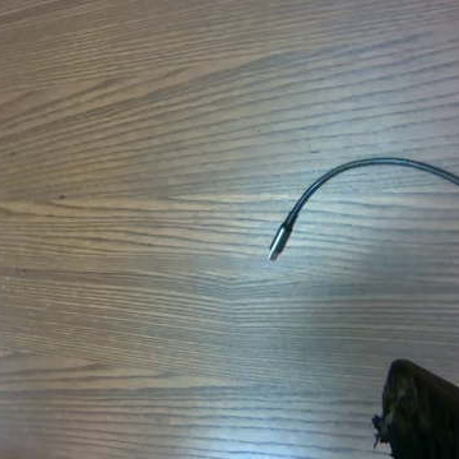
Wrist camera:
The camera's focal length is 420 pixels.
How far must the end effector move forward until its tips are level with the silver-tipped plug at (283, 233)? Tell me briefly.
About 24.3 cm.
Estimate the left/right move needed to align the gripper with the silver-tipped plug at (283, 233). Tell me briefly.
8.1 cm to the right.
